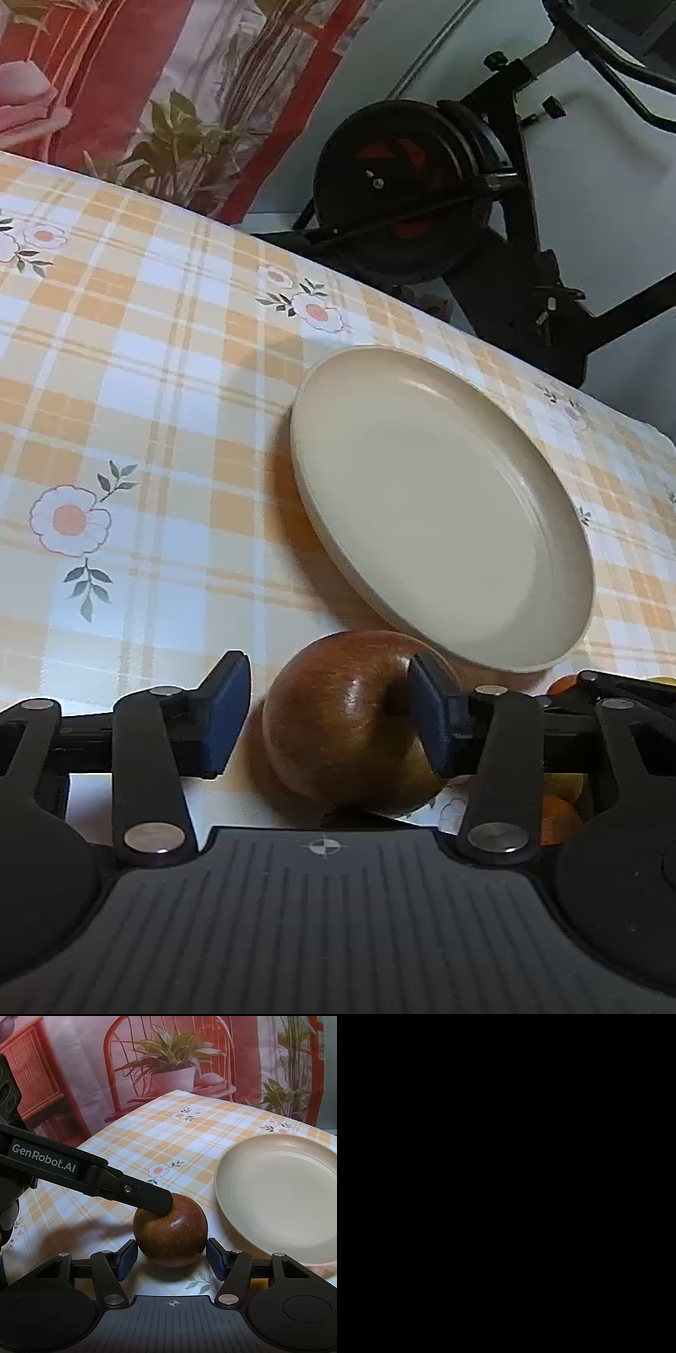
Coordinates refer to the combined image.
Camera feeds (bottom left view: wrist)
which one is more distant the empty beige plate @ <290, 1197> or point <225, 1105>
Probably point <225, 1105>.
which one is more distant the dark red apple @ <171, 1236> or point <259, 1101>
Probably point <259, 1101>.
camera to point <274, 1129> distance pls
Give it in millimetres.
It's 303 mm away.
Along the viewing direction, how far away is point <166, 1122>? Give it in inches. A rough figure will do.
It's 15 in away.
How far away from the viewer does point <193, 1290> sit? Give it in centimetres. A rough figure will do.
Estimated at 15 cm.
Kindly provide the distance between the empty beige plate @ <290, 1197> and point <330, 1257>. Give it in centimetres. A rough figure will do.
approx 9 cm
